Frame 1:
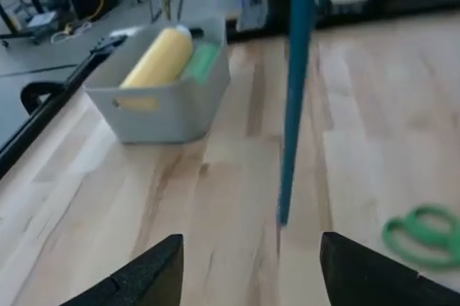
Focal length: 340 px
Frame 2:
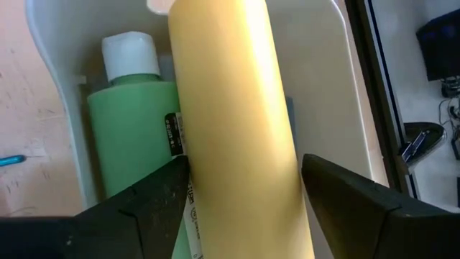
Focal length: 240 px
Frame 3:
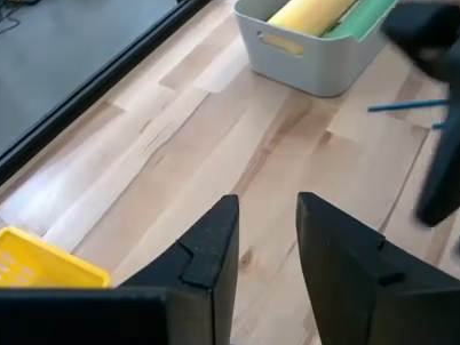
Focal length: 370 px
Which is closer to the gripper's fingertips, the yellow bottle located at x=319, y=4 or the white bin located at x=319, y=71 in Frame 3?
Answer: The white bin
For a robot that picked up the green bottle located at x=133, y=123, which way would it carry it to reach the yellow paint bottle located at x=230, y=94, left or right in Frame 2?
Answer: Right
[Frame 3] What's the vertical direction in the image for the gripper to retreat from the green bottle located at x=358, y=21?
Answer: Down
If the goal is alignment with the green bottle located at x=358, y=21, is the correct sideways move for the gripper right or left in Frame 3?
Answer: Right
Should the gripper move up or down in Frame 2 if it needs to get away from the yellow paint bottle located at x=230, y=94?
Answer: Down
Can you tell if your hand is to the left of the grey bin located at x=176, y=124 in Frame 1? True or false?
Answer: False
